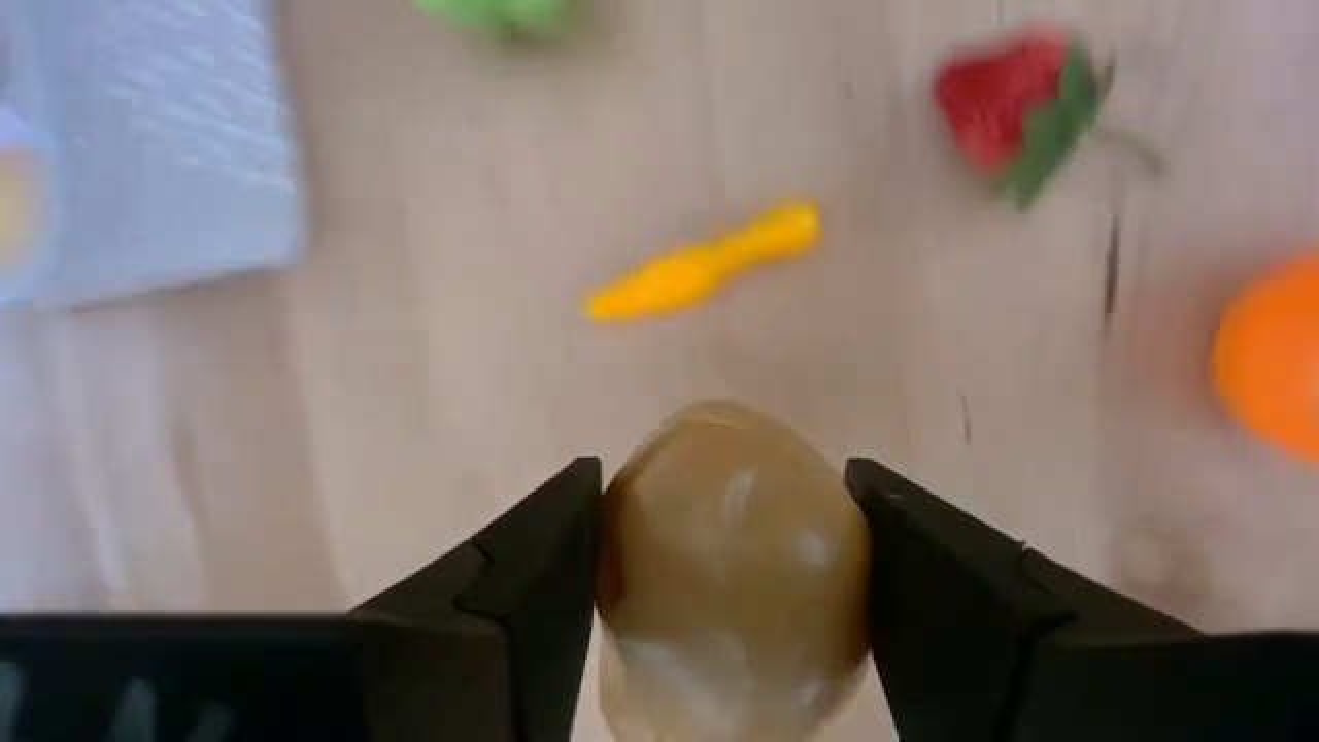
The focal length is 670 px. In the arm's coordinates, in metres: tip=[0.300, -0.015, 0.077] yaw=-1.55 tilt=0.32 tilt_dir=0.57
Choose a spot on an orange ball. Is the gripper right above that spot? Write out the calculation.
Orange ball: pixel (1266, 347)
Spot straight below the gripper: (727, 493)
Offset right in the picture ≈ 0.115 m
Offset up in the picture ≈ 0.023 m
Picture right, in the arm's axes = (cos(yaw), sin(yaw)) = (cos(-1.55), sin(-1.55)) = (0.021, -1.000)
Picture up, in the arm's axes = (-sin(yaw), cos(yaw)) = (1.000, 0.021)
Move = offset right × picture right + offset up × picture up = 0.115 × (0.021, -1.000) + 0.023 × (1.000, 0.021) = (0.025, -0.115) m
Goal = tip + move = (0.300, -0.015) + (0.025, -0.115) = (0.325, -0.130) m
Distance to move = √(0.025² + (-0.115)²) = 0.118 m
Lined up (within 0.02 m)? 0.118 ≥ 0.02, so no
